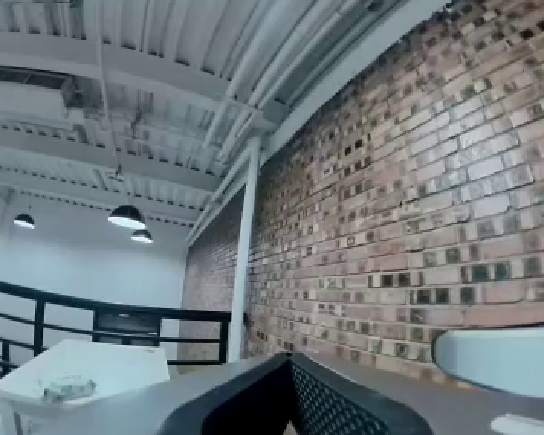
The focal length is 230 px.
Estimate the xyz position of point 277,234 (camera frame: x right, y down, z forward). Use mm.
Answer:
(40, 126, 1742)

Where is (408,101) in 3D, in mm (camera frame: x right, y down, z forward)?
(611, -548, 913)

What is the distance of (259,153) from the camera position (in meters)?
2.11

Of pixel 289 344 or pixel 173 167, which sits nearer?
pixel 289 344

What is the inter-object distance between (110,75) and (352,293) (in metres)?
2.40

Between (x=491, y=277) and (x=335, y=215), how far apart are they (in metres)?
0.79

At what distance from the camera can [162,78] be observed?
5.758ft

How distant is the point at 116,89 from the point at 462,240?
10.090 feet

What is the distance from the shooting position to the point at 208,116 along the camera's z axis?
2545mm

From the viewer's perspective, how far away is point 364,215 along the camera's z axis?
1012 millimetres

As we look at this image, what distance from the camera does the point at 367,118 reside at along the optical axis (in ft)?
3.77

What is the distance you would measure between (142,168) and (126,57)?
198.6 cm

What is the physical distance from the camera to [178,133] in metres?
2.55

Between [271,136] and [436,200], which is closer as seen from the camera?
[436,200]

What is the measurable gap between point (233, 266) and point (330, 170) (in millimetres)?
1642

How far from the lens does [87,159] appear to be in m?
2.98

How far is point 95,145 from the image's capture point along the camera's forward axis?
3.07 m

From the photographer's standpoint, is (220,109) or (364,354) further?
(220,109)

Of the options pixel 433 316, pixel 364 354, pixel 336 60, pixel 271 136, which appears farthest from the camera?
pixel 271 136

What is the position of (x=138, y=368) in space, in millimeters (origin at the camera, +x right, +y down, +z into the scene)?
(-605, 650, 822)

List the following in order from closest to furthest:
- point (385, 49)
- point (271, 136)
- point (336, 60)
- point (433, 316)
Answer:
point (433, 316) → point (385, 49) → point (336, 60) → point (271, 136)

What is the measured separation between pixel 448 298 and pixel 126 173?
3947mm

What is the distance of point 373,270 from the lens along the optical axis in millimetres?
884
